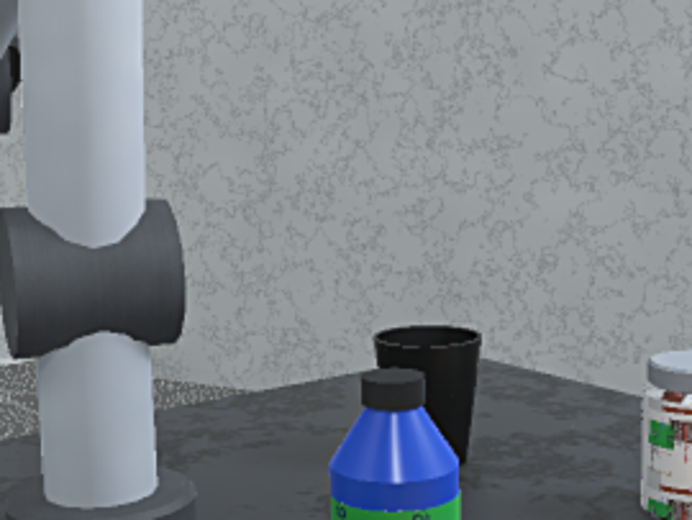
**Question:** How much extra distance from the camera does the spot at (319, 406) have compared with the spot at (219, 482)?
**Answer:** about 20.2 cm

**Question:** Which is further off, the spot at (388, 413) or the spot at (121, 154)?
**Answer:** the spot at (121, 154)

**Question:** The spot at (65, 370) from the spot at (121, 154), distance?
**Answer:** about 12.7 cm

